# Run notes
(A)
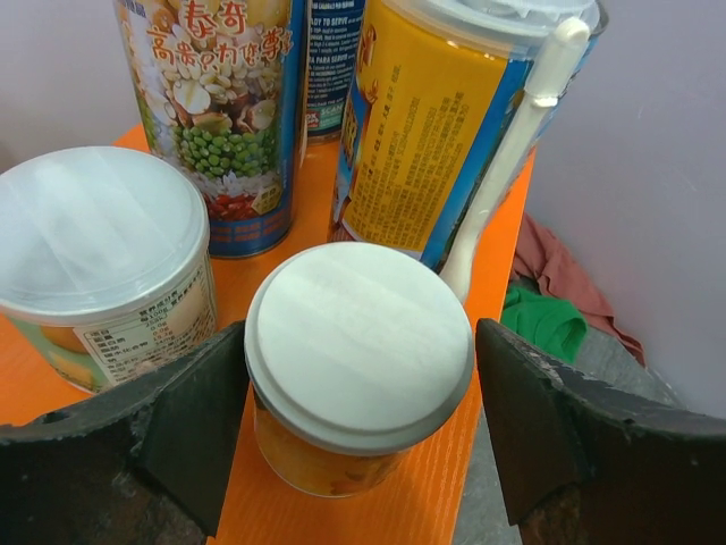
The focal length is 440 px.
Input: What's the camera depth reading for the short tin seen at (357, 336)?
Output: 4.8 inches
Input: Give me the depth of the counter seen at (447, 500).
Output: 6.7 inches
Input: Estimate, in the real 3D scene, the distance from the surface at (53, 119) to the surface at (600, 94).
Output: 26.5 inches
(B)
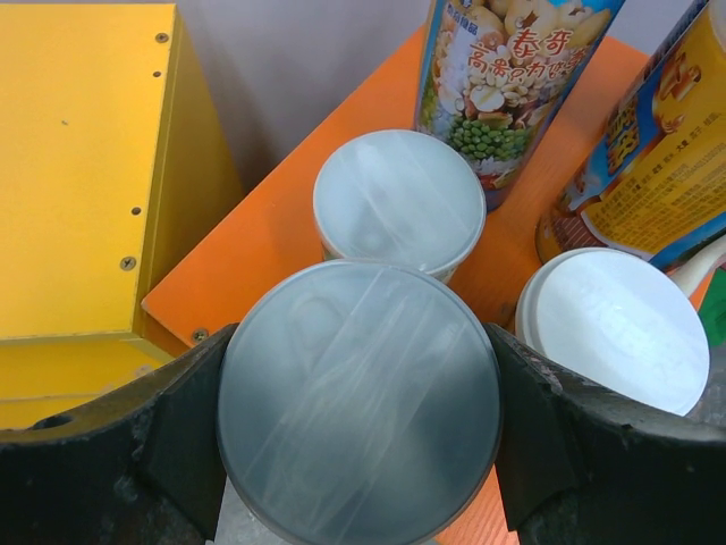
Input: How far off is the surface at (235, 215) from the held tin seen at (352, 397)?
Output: 6.3 inches
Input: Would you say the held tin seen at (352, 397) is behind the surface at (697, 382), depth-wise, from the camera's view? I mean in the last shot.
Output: no
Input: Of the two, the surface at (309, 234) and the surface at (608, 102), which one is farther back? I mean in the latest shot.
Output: the surface at (608, 102)
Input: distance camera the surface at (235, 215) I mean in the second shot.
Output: 9.6 inches
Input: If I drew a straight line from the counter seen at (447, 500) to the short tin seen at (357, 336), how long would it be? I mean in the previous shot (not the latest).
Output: 3.6 inches
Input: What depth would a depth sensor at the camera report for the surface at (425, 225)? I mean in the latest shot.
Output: 6.6 inches
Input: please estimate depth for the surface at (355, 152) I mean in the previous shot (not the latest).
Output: 6.1 inches
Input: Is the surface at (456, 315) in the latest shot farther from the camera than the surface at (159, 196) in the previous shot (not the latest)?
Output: no
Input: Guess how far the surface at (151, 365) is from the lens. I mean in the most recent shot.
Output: 14.1 inches
